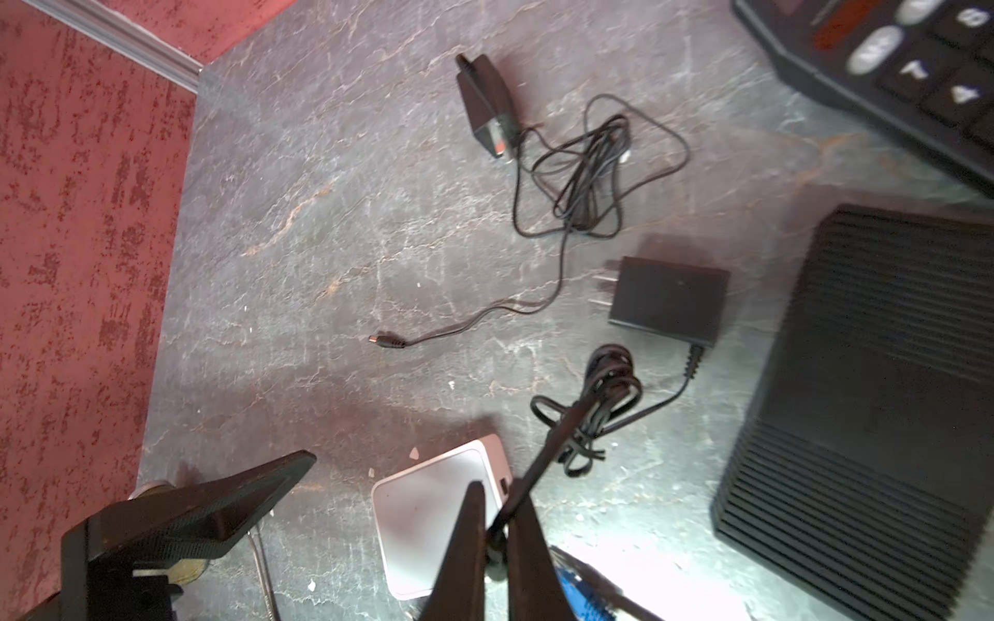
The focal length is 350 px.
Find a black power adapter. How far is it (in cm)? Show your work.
Pixel: (669, 300)
Opposite edges: (661, 335), (677, 263)
Size in the image = sqrt((677 - 661)**2 + (335 - 263)**2) = 74 px
Actual size ~ 3.4 cm
Depth = focal length * actual size / size in the image = 350 * 3.4 / 74 = 16.1 cm
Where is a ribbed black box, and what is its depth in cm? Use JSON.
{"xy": [871, 402], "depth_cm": 13.0}
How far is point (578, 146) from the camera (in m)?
0.23
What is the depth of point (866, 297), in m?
0.13
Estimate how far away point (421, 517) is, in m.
0.23
